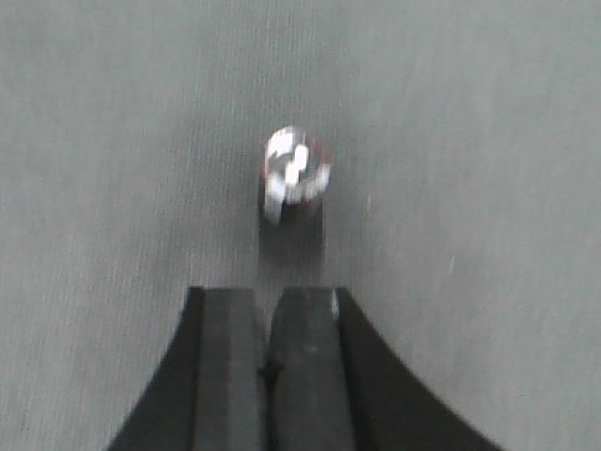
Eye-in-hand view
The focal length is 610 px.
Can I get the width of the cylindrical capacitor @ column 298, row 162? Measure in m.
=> 0.029 m
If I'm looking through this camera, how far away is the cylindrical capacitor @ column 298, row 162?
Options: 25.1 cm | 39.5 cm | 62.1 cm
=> 25.1 cm
